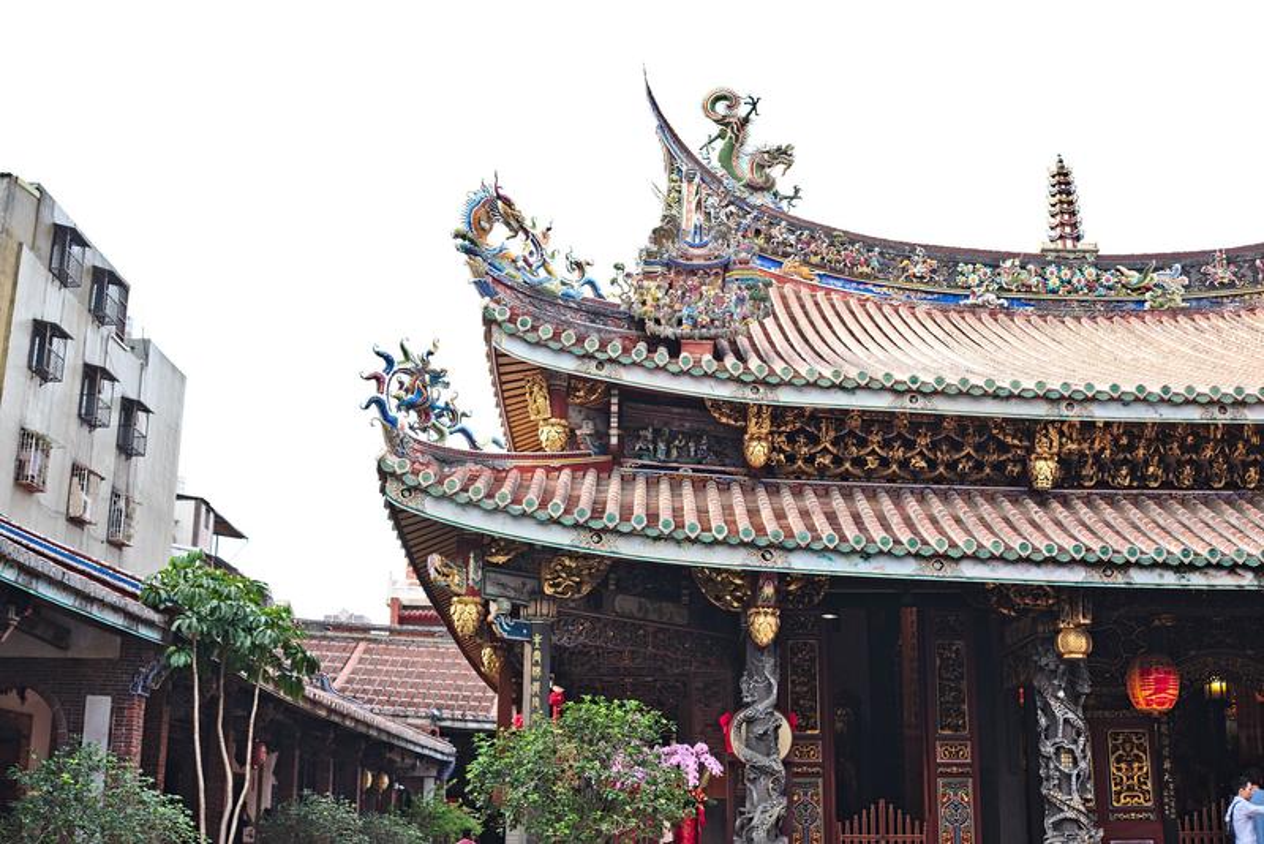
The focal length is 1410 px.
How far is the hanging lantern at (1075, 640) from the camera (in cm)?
1202.3
